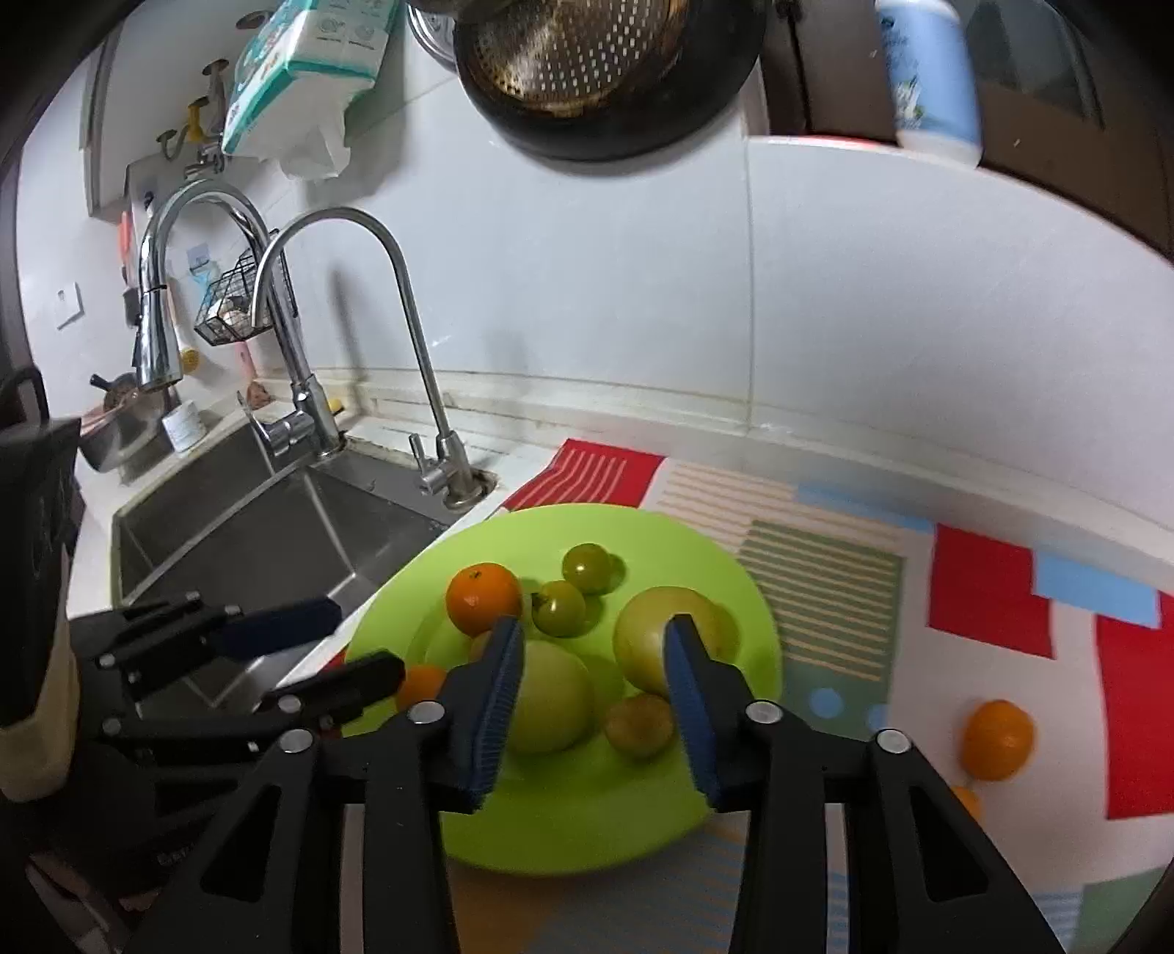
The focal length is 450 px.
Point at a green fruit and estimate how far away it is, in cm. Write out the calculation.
Position in the image: (560, 607)
Edge pixels: (532, 609), (585, 609)
Span in pixels = 585 − 532 = 53 px
True span ≈ 2.7 cm
Distance from the camera = focal length × true span / span in pixels = 450 × 2.7 / 53 = 22.9 cm
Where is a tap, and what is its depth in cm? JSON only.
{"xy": [450, 475], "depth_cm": 35.5}
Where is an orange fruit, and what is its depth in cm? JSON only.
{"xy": [483, 594], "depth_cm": 21.6}
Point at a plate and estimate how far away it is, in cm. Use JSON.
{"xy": [577, 809], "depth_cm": 14.6}
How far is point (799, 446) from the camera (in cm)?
28.3
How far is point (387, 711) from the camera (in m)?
0.182
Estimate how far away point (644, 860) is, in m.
0.133
